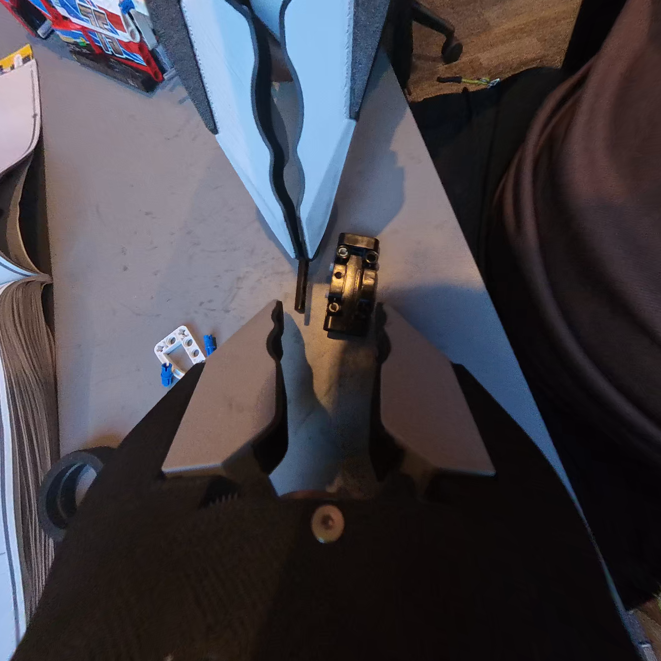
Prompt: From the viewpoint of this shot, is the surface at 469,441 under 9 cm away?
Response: yes

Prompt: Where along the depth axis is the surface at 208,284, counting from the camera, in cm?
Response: 17.5 cm, roughly.

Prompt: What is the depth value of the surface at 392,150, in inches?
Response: Estimated at 7.0 in.

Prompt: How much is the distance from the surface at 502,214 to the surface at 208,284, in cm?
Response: Roughly 21.8 cm in a straight line.

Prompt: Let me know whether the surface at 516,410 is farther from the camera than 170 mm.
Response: no

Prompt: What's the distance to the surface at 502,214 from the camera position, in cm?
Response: It's roughly 21.0 cm from the lens.

